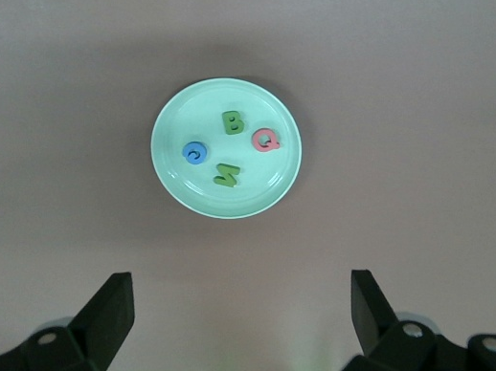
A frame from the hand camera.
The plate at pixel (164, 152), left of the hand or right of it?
From the hand's current position, the plate at pixel (164, 152) is to the left.
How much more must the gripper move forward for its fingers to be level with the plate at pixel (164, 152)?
The forward distance from the fingertips along the tool axis to the plate at pixel (164, 152) is 34.4 cm.
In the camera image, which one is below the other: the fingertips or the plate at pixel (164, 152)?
In the camera image, the fingertips are below the plate at pixel (164, 152).
